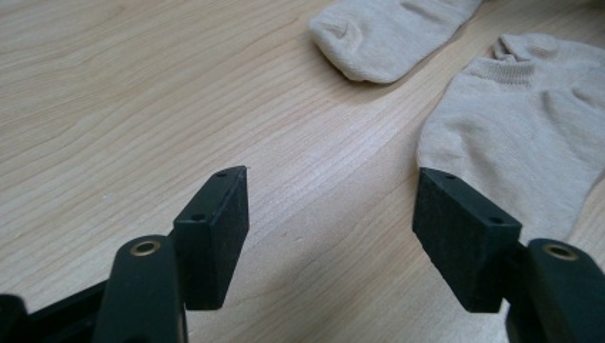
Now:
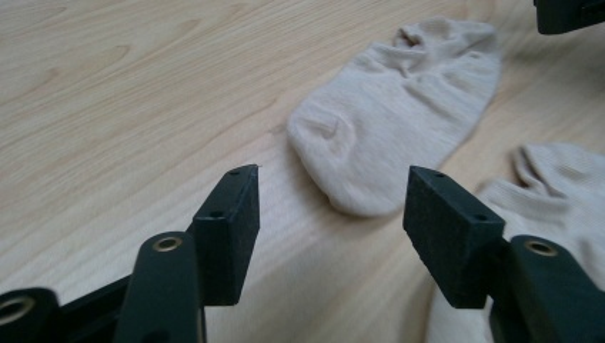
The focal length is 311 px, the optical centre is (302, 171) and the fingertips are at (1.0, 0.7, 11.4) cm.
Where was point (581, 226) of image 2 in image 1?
[545, 85]
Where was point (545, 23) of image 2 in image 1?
out of view
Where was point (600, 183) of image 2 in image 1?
[566, 59]
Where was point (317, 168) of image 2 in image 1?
[333, 53]
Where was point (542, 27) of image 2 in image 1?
out of view
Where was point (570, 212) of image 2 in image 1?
[535, 73]
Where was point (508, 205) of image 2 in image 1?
[485, 74]
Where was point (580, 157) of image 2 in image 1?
[547, 41]
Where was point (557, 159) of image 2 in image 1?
[528, 43]
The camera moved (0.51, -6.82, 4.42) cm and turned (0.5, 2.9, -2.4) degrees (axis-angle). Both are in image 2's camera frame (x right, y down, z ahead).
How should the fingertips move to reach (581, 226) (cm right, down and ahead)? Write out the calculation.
Same point in image 1: (545, 85)
Lens distortion: small
Without the rotation = (545, 85) rotated by (-0.5, -2.9, 2.4) degrees = (523, 101)
Shift in y = 101 - 226 = -125 px
Pixels from centre = 101 - 171 = -70 px
Depth = (focal length * move down - pixels from centre * move ahead) / shift = (311 * (-6.82) - (-70) * 4.42) / (-125) = (-2121.02 - (-309.4)) / (-125) = -1811.62 / (-125) = 14.5 cm
Right of the camera = (x - centre x) * depth / focal length = (581 - 302) * 14.5 / 311 = 13.0 cm
Down from the camera = (y - centre y) * depth / focal length = (226 - 171) * 14.5 / 311 = 2.6 cm
From the fingertips = (right, down, depth) - fingertips = (13.0, 2.6, 14.5) - (1.0, 0.7, 11.4) = (12.0, 1.9, 3.1) cm
Between the fingers? no
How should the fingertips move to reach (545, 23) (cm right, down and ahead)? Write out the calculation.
Same point in image 1: out of view, so can't triangulate
Estimated depth ~ 21.0 cm
Right of the camera ~ 16.6 cm
Down from the camera ~ -10.1 cm
From the fingertips = (right, down, depth) - fingertips = (16.6, -10.1, 21.0) - (1.0, 0.7, 11.4) = (15.6, -10.8, 9.6) cm
Between the fingers? no
